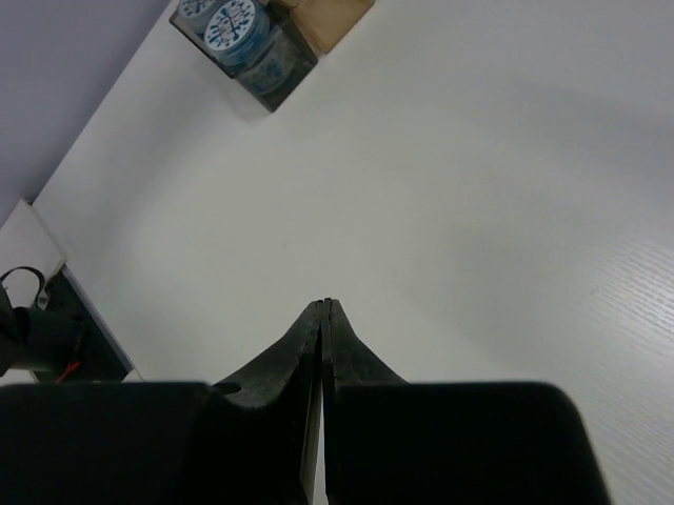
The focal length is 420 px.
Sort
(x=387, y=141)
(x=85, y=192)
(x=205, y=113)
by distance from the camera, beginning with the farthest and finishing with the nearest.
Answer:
1. (x=85, y=192)
2. (x=205, y=113)
3. (x=387, y=141)

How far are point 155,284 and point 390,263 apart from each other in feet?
0.847

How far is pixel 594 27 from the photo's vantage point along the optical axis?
0.308 metres

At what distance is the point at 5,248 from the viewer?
0.592m

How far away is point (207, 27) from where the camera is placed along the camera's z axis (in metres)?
0.406

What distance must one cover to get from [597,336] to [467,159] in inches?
6.07

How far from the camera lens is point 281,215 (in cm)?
38.7

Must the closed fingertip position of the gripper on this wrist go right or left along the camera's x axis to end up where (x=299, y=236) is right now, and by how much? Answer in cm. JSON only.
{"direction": "left", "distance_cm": 3.0}

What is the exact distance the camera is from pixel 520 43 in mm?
331

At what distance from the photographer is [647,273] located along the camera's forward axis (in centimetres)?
24.8

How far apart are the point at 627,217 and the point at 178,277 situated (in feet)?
1.263

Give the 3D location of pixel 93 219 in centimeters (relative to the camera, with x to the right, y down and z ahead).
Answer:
(-31.0, -4.6, 52.1)

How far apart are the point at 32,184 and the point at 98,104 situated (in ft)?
0.521

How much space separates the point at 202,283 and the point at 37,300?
0.267m

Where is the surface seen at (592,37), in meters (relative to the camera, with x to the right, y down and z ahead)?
(0.189, -0.163, 0.306)

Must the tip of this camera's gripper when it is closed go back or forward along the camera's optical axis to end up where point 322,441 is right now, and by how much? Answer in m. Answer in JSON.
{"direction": "back", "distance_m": 0.101}

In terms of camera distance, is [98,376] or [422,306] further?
[98,376]

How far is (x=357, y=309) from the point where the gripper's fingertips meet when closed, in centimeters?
17.8

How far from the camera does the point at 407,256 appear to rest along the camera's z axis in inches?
12.60

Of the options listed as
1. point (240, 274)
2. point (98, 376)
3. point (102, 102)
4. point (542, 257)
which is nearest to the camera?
point (542, 257)

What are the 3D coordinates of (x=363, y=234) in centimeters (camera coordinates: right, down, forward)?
(2.0, -1.8, 34.3)

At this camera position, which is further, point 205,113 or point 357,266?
point 205,113

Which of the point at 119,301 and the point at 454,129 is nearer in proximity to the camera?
the point at 454,129

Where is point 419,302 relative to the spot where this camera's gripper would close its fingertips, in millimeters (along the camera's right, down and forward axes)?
(64, 15, 156)

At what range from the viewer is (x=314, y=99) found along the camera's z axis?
16.29 inches

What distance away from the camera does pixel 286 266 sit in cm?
36.7

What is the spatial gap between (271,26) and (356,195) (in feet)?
0.593
